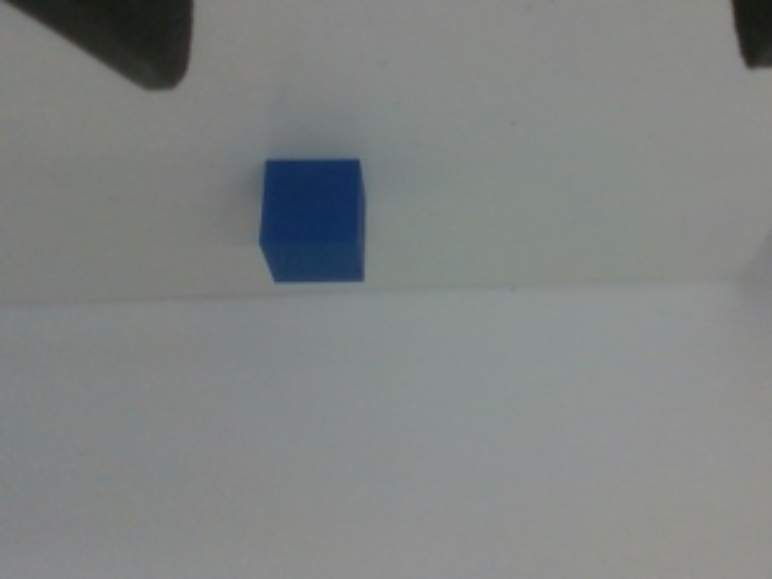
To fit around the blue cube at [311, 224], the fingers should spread 54 mm.
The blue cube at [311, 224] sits 464 mm from the camera.
